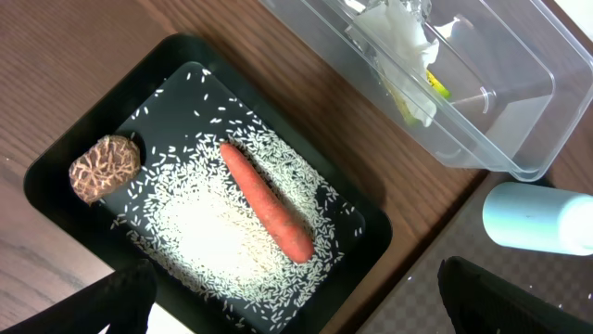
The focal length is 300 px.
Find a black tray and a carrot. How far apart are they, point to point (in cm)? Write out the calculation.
Black tray: pixel (83, 221), depth: about 26.4 cm
Carrot: pixel (283, 226), depth: about 27.7 cm
Offset in the image plane: about 17.6 cm
Depth offset = 27.7 - 26.4 = 1.3 cm
Total distance = sqrt(offset in the image plane^2 + depth offset^2) = sqrt(17.6^2 + 1.3^2) = 17.6 cm
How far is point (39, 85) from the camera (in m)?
0.27
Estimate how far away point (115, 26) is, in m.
0.28
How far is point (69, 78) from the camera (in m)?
0.27
